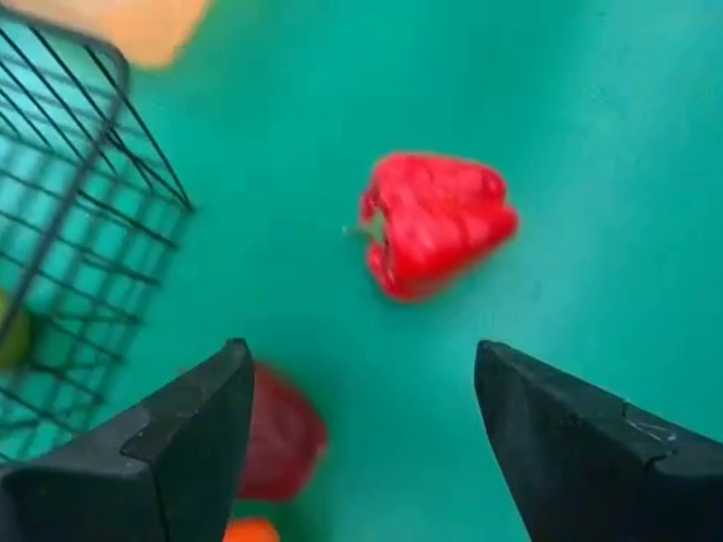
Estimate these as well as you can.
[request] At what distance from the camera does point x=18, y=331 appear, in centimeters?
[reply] 27.5 cm
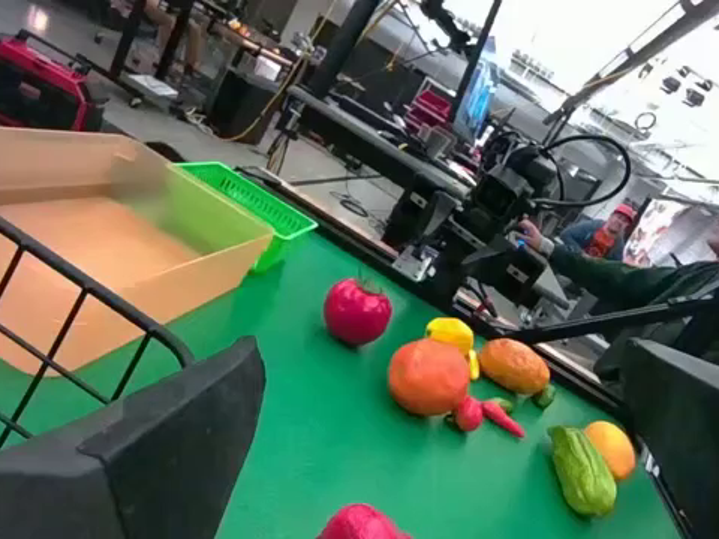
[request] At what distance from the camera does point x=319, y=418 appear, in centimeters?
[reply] 37.7 cm
